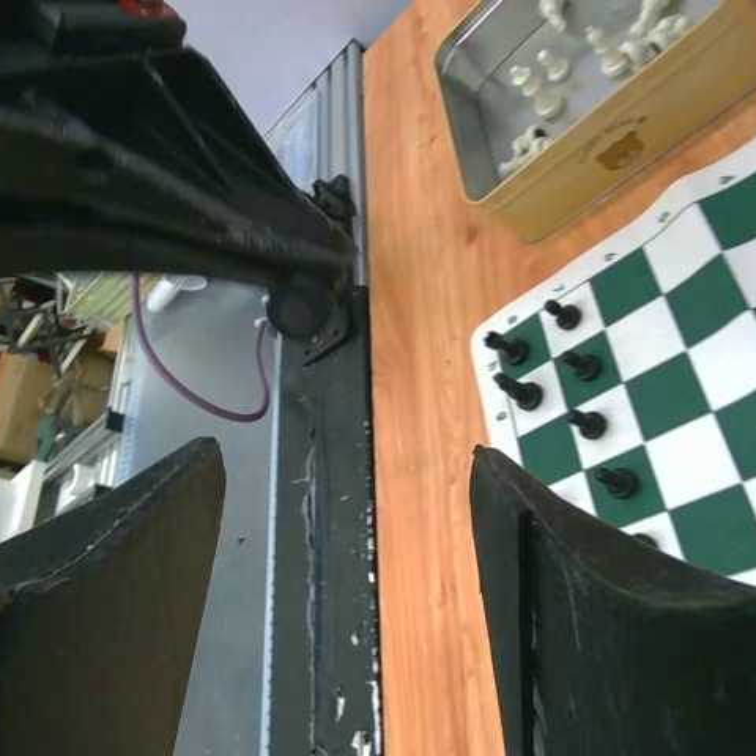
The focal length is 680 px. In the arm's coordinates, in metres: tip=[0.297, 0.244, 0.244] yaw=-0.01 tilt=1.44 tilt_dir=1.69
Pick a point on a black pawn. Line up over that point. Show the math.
Black pawn: at (523, 392)
Going straight down, the gripper lands at: (745, 596)
Gap right in the picture ≈ -0.090 m
Gap up in the picture ≈ 0.128 m
Picture right, in the arm's axes = (cos(yaw), sin(yaw)) = (cos(-0.01), sin(-0.01)) = (1.000, -0.010)
Picture up, in the arm's axes = (-sin(yaw), cos(yaw)) = (0.010, 1.000)
Move = gap right * picture right + gap up * picture up = -0.090 * (1.000, -0.010) + 0.128 * (0.010, 1.000) = (-0.089, 0.129) m
New position = tip + move = (0.297, 0.244) + (-0.089, 0.129) = (0.208, 0.373) m
Length of the move = sqrt((-0.089)^2 + 0.129^2) = 0.157 m
Already lined up (within 0.02 m)? 0.157 >= 0.02, so no
